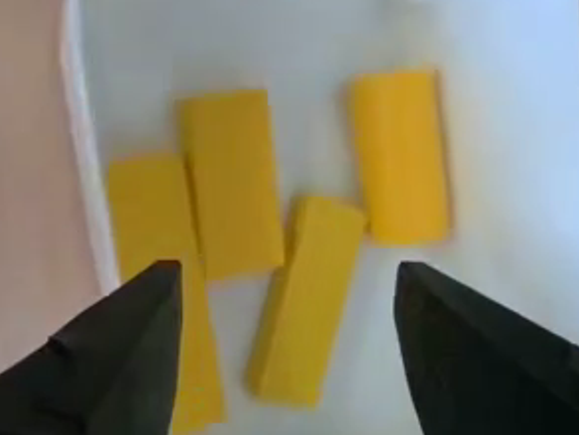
| shallower of the point at (129, 289) and the point at (213, 422) | point at (129, 289) |
| the point at (542, 106) camera range (cm) | 20.6 |
| the point at (357, 235) z-depth (cm) | 24.1 |
| the point at (191, 412) depth from viewpoint (cm) | 21.9 |
| measured depth of the point at (474, 161) (cm) | 23.3 |
| camera-to-point at (225, 171) distance (cm) | 21.3 |
